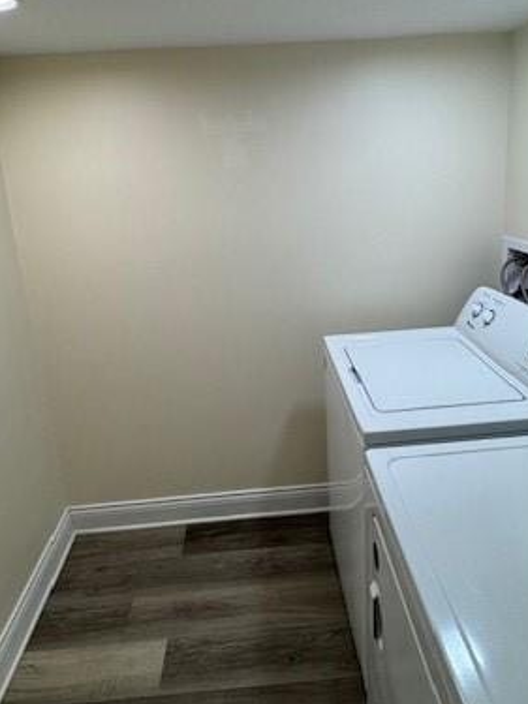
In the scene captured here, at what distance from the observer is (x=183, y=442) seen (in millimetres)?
2313

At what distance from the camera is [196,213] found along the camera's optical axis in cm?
191

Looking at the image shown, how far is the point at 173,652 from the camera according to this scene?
6.16 ft

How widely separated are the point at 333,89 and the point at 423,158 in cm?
45

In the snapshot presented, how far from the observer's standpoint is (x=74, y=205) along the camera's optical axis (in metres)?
1.90

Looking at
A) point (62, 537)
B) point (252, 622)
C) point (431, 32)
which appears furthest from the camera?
point (62, 537)

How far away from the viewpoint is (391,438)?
1267mm

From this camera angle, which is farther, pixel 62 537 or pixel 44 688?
pixel 62 537

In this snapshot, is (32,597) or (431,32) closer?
(431,32)

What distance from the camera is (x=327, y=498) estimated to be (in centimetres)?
237

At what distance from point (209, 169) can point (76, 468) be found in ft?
4.89

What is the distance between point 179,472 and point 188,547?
322 millimetres

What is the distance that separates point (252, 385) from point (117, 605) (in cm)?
100

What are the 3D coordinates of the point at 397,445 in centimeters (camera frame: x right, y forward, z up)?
(34, 127, -23)

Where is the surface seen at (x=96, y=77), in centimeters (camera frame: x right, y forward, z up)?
(-62, 172, 104)

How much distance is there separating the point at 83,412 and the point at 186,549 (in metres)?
0.76

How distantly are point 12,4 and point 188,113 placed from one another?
0.71 m

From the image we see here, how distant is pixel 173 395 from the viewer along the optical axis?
2.22 m

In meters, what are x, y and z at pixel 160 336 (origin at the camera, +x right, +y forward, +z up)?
(-0.44, 2.12, 0.08)

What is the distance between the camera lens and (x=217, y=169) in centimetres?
185

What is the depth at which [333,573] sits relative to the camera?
2131mm

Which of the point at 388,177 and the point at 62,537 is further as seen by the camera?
the point at 62,537

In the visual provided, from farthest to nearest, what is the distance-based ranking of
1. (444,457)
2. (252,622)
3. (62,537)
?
(62,537), (252,622), (444,457)
